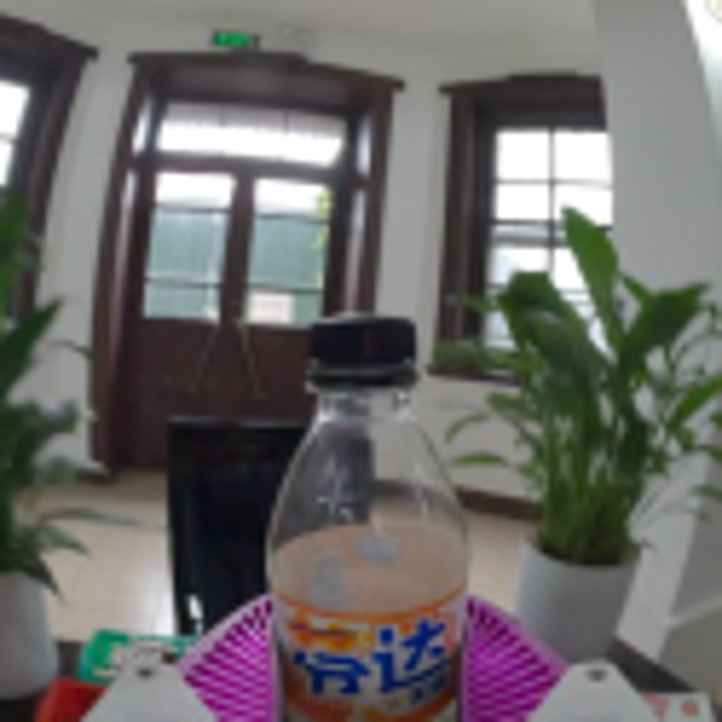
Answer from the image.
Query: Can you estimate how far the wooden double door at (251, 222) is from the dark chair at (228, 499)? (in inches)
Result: 116.1 inches
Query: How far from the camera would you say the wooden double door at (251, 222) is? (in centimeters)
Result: It's roughly 350.3 centimeters from the lens.
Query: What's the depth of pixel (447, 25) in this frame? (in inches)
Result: Roughly 113.5 inches from the viewpoint.
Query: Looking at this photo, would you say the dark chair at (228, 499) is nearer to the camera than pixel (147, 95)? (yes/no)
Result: Yes
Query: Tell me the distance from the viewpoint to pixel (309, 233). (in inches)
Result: I'd estimate 142.9 inches.
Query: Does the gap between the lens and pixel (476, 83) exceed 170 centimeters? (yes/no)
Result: Yes
